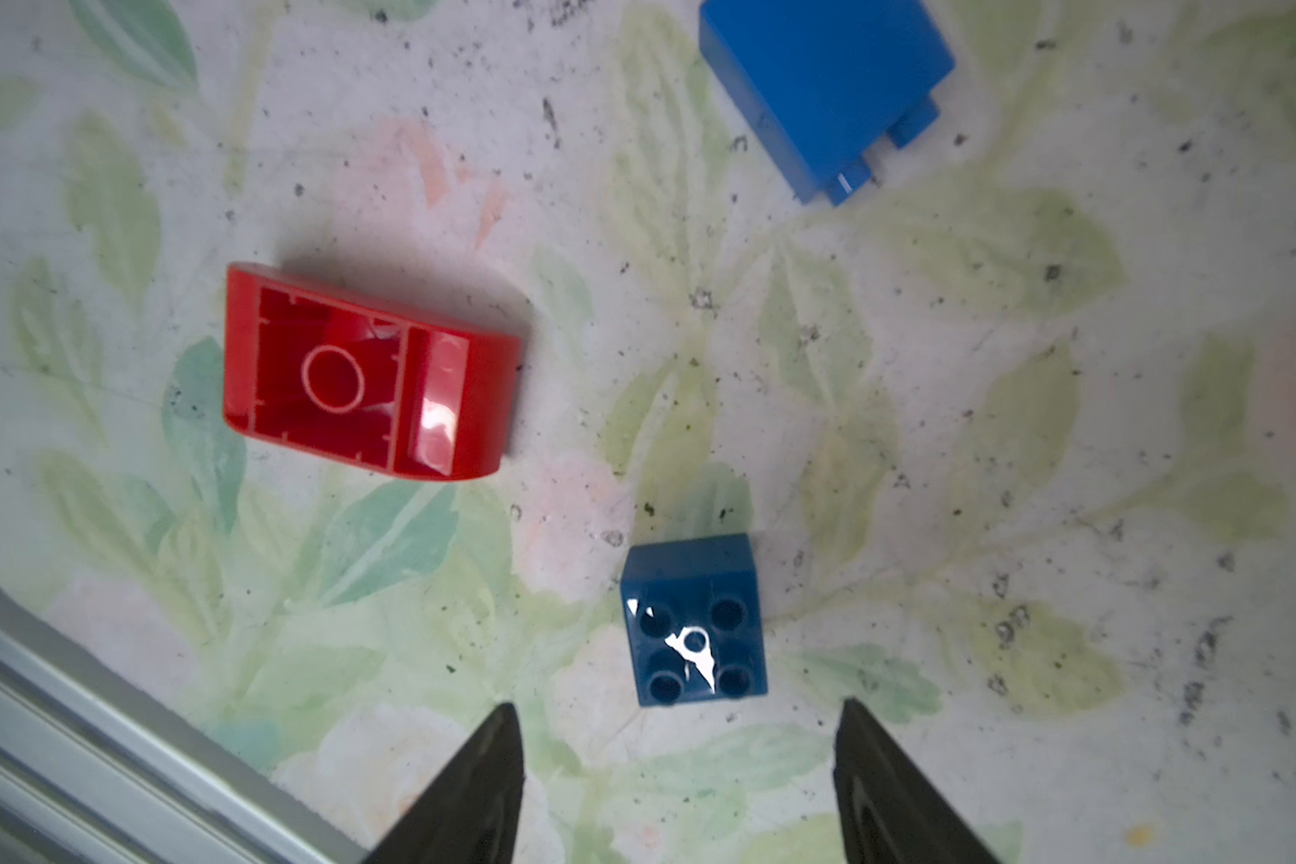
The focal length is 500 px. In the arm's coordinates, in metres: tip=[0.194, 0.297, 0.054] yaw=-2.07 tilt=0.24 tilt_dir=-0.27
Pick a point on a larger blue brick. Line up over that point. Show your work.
Larger blue brick: pixel (824, 76)
Going straight down, the gripper lands at: (688, 637)
Error right in the picture ≈ 0.025 m
Error up in the picture ≈ 0.111 m
Picture right, in the arm's axes = (cos(yaw), sin(yaw)) = (cos(-2.07), sin(-2.07)) = (-0.479, -0.878)
Picture up, in the arm's axes = (-sin(yaw), cos(yaw)) = (0.878, -0.479)
Move = error right × picture right + error up × picture up = 0.025 × (-0.479, -0.878) + 0.111 × (0.878, -0.479) = (0.085, -0.075) m
Goal = tip + move = (0.194, 0.297) + (0.085, -0.075) = (0.279, 0.222) m
Distance to move = √(0.085² + (-0.075)²) = 0.113 m
Lined up already (within 0.02 m)? 0.113 ≥ 0.02, so no
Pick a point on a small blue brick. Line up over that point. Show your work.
Small blue brick: pixel (695, 621)
Going straight down, the gripper lands at: (688, 637)
Error right in the picture ≈ 0.001 m
Error up in the picture ≈ 0.004 m
Picture right, in the arm's axes = (cos(yaw), sin(yaw)) = (cos(-2.07), sin(-2.07)) = (-0.479, -0.878)
Picture up, in the arm's axes = (-sin(yaw), cos(yaw)) = (0.878, -0.479)
Move = error right × picture right + error up × picture up = 0.001 × (-0.479, -0.878) + 0.004 × (0.878, -0.479) = (0.003, -0.003) m
Goal = tip + move = (0.194, 0.297) + (0.003, -0.003) = (0.197, 0.294) m
Distance to move = √(0.003² + (-0.003)²) = 0.004 m
Lined up already (within 0.02 m)? 0.004 < 0.02, so yes
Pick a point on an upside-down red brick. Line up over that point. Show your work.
Upside-down red brick: pixel (368, 374)
Going straight down, the gripper lands at: (688, 637)
Error right in the picture ≈ -0.075 m
Error up in the picture ≈ 0.057 m
Picture right, in the arm's axes = (cos(yaw), sin(yaw)) = (cos(-2.07), sin(-2.07)) = (-0.479, -0.878)
Picture up, in the arm's axes = (-sin(yaw), cos(yaw)) = (0.878, -0.479)
Move = error right × picture right + error up × picture up = -0.075 × (-0.479, -0.878) + 0.057 × (0.878, -0.479) = (0.086, 0.039) m
Goal = tip + move = (0.194, 0.297) + (0.086, 0.039) = (0.280, 0.336) m
Distance to move = √(0.086² + 0.039²) = 0.094 m
Lined up already (within 0.02 m)? 0.094 ≥ 0.02, so no
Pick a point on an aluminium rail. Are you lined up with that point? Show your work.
Aluminium rail: pixel (96, 743)
Going straight down, the gripper lands at: (688, 637)
Error right in the picture ≈ -0.194 m
Error up in the picture ≈ -0.057 m
Picture right, in the arm's axes = (cos(yaw), sin(yaw)) = (cos(-2.07), sin(-2.07)) = (-0.479, -0.878)
Picture up, in the arm's axes = (-sin(yaw), cos(yaw)) = (0.878, -0.479)
Move = error right × picture right + error up × picture up = -0.194 × (-0.479, -0.878) + (-0.057) × (0.878, -0.479) = (0.043, 0.198) m
Goal = tip + move = (0.194, 0.297) + (0.043, 0.198) = (0.237, 0.495) m
Distance to move = √(0.043² + 0.198²) = 0.203 m
Lined up (within 0.02 m)? 0.203 ≥ 0.02, so no
